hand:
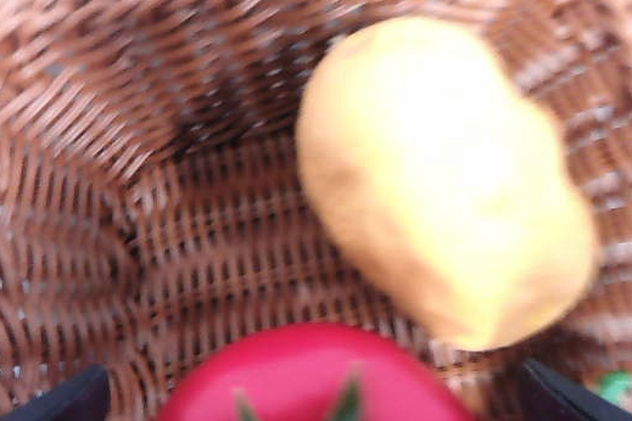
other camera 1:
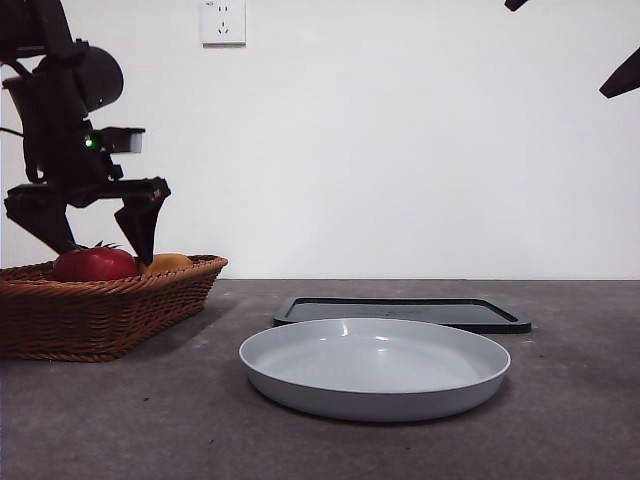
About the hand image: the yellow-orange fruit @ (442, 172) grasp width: 6 cm.
